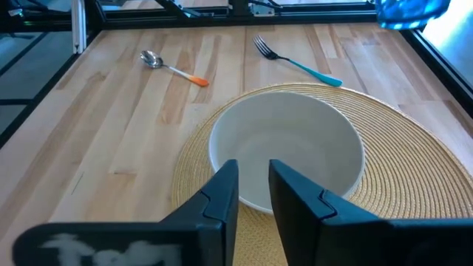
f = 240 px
Question: Does reaching the white bowl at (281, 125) mean moving the hand left or right?
Answer: right

Question: Does reaching the spoon mean moving the hand left or right?
Answer: left

Question: Does reaching the teal-handled fork mean moving the hand left or right?
Answer: right

Question: how about the teal-handled fork, up or down from the gripper axis in the gripper cam?
Answer: up

Question: need the TCP aimed at the spoon, camera frame up or down?
Answer: up

